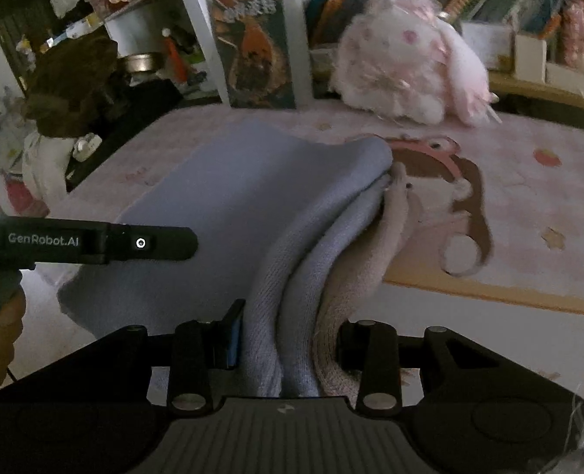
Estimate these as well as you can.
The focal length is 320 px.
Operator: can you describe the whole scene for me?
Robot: a bunched-up grey cloth lies on a light table with a floral pattern, right in front of a black gripper. a black cylinder with white lettering pokes in from the left. at the back there's a fluffy pink plush toy and a few other items that are harder to make out.
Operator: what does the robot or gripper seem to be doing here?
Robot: it seems to be folding or handling a piece of grey cloth on a table.
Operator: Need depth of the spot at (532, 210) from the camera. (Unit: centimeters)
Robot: Around 24.3 centimetres
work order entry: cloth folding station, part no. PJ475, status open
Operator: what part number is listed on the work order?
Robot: the part number listed is PJ475.
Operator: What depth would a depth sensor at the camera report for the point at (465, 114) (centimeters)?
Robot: Around 33.9 centimetres
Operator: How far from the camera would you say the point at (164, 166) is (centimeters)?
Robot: Around 47.6 centimetres
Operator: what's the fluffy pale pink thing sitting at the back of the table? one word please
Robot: plush
